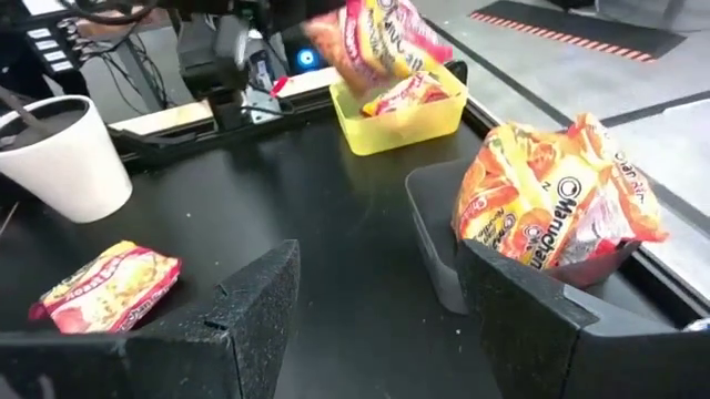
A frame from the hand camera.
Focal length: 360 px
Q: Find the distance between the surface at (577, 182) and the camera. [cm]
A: 30.6
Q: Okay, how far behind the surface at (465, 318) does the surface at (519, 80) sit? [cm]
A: 185.6
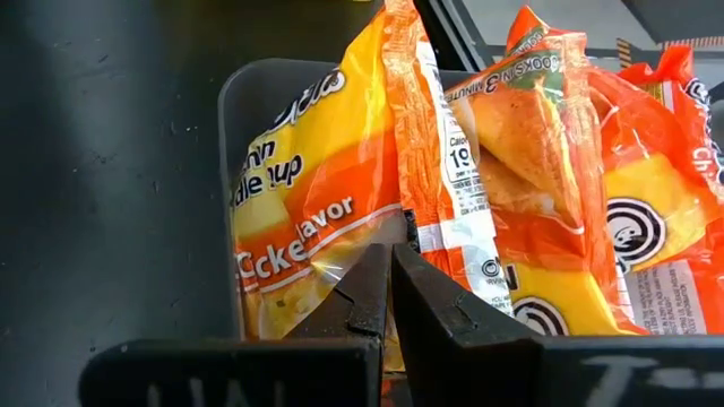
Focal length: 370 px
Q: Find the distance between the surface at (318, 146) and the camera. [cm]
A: 10.4
